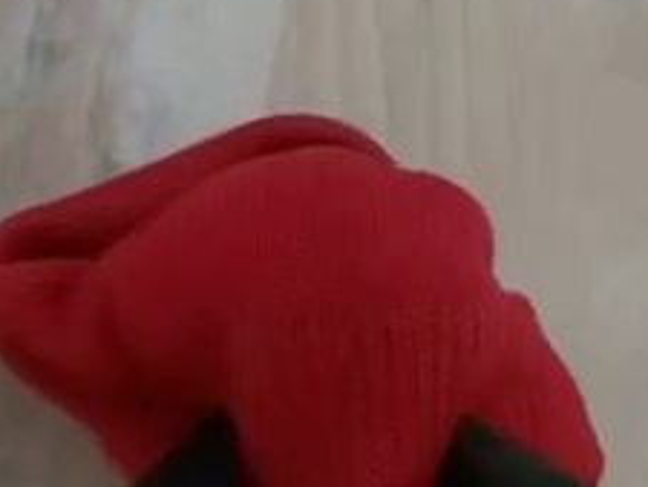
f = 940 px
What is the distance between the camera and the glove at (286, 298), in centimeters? 8.9 centimeters
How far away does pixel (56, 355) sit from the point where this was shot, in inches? 3.9 inches
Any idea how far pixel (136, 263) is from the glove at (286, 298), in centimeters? 1.8 centimeters
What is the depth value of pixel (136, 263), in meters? 0.096 meters
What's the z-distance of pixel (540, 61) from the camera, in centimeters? 16.4 centimeters
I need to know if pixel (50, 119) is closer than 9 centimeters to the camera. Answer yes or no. no
